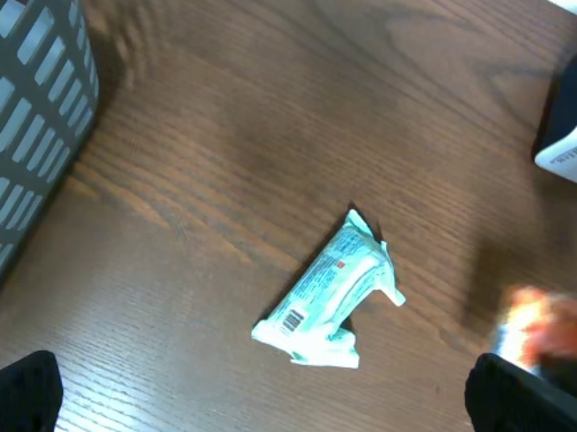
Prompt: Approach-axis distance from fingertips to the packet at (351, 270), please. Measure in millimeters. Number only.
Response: 198

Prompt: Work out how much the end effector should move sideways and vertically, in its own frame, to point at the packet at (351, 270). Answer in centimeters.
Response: right by 6.7 / down by 9.6

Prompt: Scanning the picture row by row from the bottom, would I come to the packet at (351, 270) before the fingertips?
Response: no

